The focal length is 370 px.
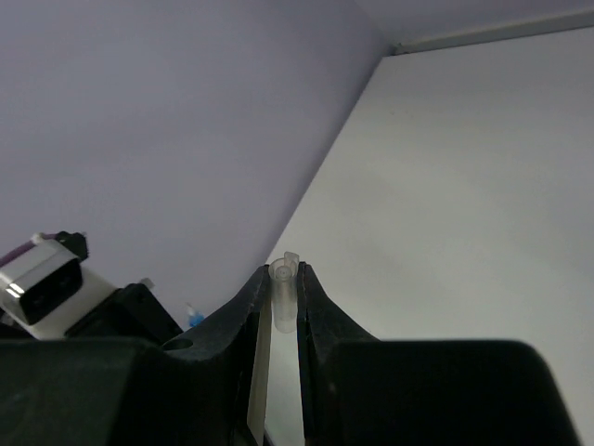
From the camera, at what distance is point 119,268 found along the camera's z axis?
0.672 metres

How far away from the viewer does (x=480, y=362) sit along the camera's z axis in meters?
0.033

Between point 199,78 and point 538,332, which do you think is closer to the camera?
point 538,332

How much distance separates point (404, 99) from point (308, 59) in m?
0.197

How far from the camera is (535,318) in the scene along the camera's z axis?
1.165 feet

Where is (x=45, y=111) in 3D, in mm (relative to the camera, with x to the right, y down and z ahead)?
(-380, -171, 544)

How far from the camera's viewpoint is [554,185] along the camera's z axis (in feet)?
1.294

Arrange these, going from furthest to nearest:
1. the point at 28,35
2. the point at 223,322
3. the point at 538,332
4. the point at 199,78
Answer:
the point at 199,78 → the point at 28,35 → the point at 538,332 → the point at 223,322

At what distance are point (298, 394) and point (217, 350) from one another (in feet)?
1.770

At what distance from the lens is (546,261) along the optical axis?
0.370m

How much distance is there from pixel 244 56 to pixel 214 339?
65.8cm

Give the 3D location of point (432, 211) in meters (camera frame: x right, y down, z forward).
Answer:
(0.184, -0.020, 0.506)

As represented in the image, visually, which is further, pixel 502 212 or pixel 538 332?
pixel 502 212

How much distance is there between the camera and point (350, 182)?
67.2 cm

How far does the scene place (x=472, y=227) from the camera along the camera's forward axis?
44.8cm

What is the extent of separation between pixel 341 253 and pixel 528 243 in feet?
0.935

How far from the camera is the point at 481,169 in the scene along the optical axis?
47.3 centimetres
